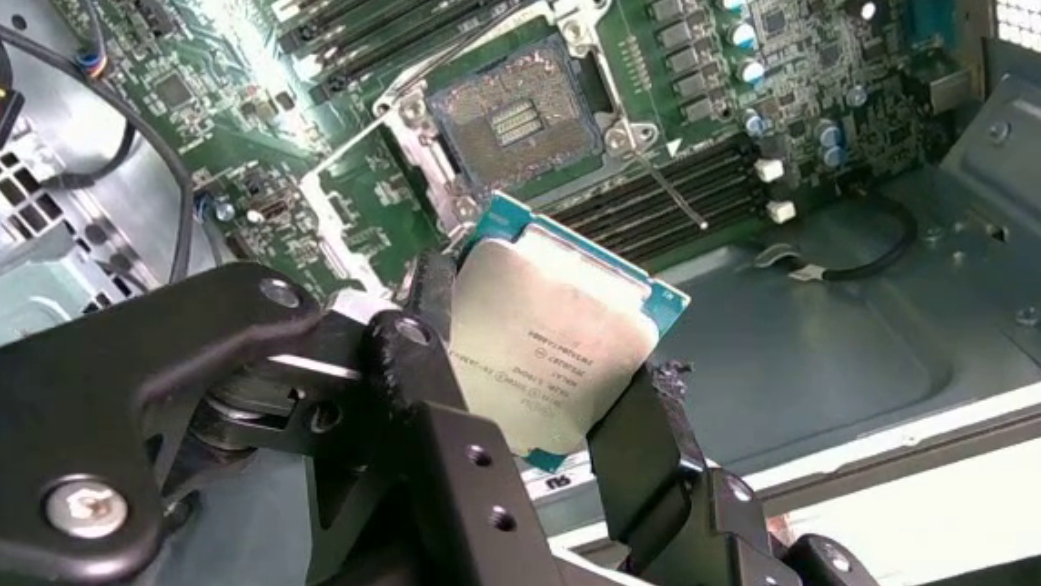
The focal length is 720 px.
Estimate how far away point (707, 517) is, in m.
0.111
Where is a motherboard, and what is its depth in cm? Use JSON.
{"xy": [670, 102], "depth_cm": 29.2}
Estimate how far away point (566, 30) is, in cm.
27.3
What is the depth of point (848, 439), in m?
0.217
